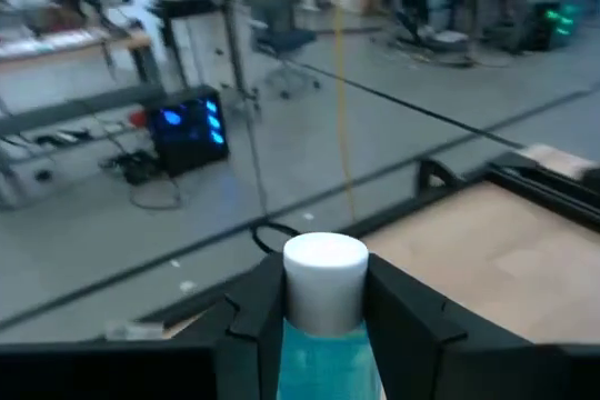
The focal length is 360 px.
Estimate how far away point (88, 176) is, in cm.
250.7
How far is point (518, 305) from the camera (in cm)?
38.7
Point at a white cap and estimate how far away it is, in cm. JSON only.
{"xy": [322, 291], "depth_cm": 9.1}
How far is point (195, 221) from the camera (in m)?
1.957
